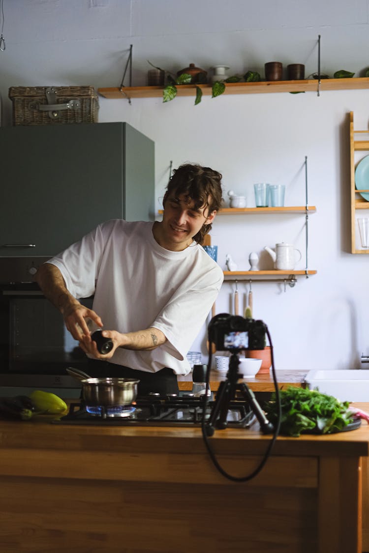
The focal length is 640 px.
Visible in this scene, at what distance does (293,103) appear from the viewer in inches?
148

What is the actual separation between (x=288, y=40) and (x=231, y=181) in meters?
0.89

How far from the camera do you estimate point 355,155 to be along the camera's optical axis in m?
3.70

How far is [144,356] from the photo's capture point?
2.21 metres

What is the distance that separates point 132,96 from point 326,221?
1.37 m

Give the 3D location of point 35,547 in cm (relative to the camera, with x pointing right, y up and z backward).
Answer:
(-37, -67, -158)

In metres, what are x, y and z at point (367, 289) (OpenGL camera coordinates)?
(1.05, -0.08, -3.69)

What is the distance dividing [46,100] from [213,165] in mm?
1023

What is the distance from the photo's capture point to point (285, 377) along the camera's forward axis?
333cm

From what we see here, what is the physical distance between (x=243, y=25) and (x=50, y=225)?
166 centimetres

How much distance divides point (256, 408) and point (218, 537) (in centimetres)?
32

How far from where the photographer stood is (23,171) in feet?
11.2

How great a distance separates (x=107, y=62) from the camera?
3.91 metres

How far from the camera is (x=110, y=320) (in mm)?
2264

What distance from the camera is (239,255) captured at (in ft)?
12.4

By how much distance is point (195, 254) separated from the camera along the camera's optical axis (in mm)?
2350

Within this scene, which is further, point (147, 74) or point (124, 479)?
point (147, 74)

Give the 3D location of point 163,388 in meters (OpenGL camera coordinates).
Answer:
(-0.08, -0.39, -2.26)

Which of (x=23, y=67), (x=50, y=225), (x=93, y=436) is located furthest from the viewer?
(x=23, y=67)

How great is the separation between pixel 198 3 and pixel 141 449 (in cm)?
307

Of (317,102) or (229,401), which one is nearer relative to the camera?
(229,401)

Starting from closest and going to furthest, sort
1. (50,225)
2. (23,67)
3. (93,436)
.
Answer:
(93,436) → (50,225) → (23,67)

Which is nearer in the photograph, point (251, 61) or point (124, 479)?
point (124, 479)
